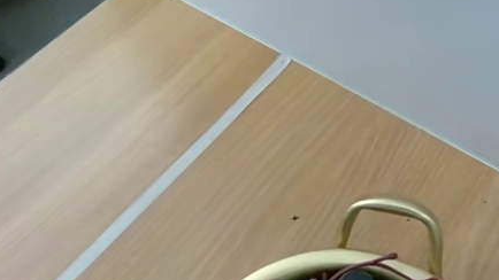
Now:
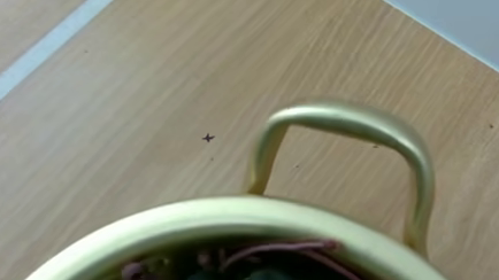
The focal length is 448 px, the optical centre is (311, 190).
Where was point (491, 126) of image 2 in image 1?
[485, 202]
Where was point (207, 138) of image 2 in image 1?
[294, 218]
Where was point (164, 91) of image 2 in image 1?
[264, 188]
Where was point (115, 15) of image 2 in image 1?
[227, 139]
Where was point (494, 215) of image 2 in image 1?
[492, 261]
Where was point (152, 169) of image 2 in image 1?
[259, 240]
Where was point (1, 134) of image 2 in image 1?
[158, 220]
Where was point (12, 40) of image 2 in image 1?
[161, 159]
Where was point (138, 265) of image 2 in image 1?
out of view
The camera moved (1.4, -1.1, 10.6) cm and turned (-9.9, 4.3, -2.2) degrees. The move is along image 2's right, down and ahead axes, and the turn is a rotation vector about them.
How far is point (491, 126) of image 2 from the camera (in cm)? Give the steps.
Match in image 1: (485, 202)
Lens distortion: small
Without the rotation = (485, 202) rotated by (9.9, -4.3, 2.2) degrees = (450, 131)
Parallax in x = 450 - 491 = -41 px
Pixels from centre = 450 - 311 = 139 px
Depth = (focal length · move right - pixels from centre · move ahead) / parallax = (448 · 1.4 - 139 · 10.6) / (-41) = (627.2 - 1473.4) / (-41) = -846.2 / (-41) = 20.6 cm
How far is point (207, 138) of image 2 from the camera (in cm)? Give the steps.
Match in image 1: (294, 218)
Lens distortion: small
Without the rotation = (294, 218) rotated by (9.9, -4.3, 2.2) degrees = (260, 139)
Parallax in x = 260 - 207 = 53 px
Pixels from centre = 260 - 311 = -51 px
Depth = (focal length · move right - pixels from centre · move ahead) / parallax = (448 · 1.4 - (-51) · 10.6) / 53 = (627.2 - (-540.6)) / 53 = 1167.8 / 53 = 22.0 cm
